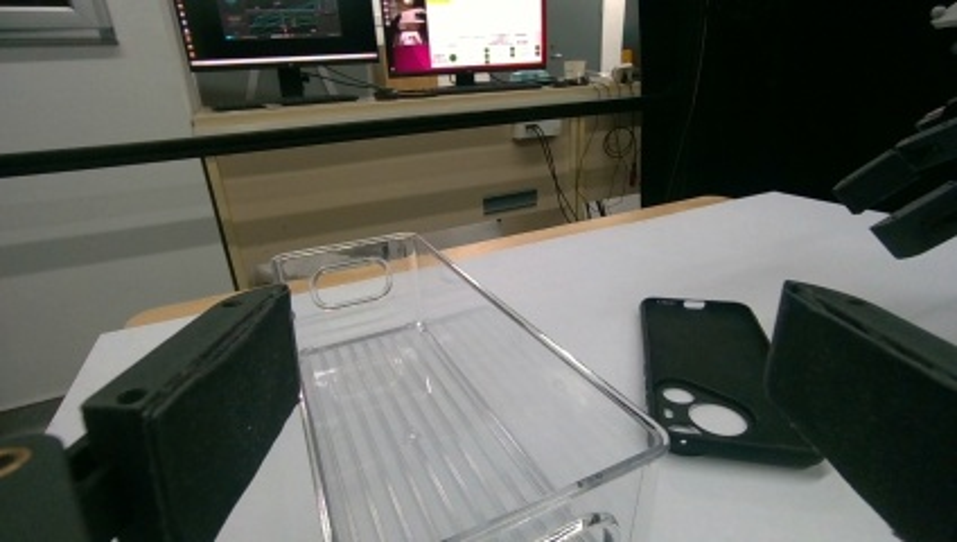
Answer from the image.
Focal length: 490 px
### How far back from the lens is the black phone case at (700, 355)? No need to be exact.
315 millimeters.

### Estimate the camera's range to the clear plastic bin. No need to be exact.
279 millimeters.

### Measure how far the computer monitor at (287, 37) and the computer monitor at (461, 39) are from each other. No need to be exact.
597 millimeters.

